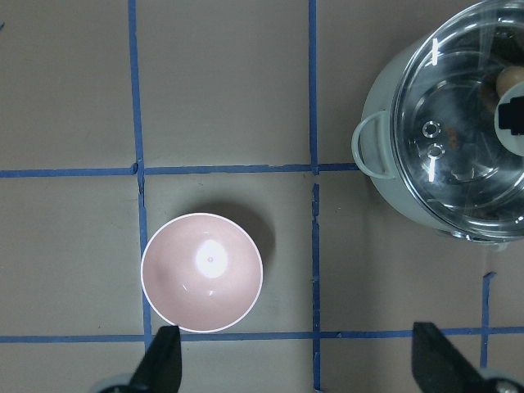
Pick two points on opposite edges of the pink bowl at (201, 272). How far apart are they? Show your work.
Physical size ≈ 14.8 cm
Edges: (141, 272), (262, 272)
Apparent size = 262 − 141 = 121 px
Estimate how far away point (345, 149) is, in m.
0.517
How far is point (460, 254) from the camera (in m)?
0.530
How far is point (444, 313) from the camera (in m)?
0.537
